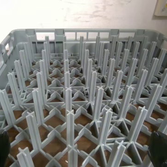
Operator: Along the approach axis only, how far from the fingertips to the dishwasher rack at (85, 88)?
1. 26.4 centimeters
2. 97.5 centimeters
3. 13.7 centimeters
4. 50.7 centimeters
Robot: 1
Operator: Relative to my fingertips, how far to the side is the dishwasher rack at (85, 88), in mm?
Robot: 14 millimeters to the right
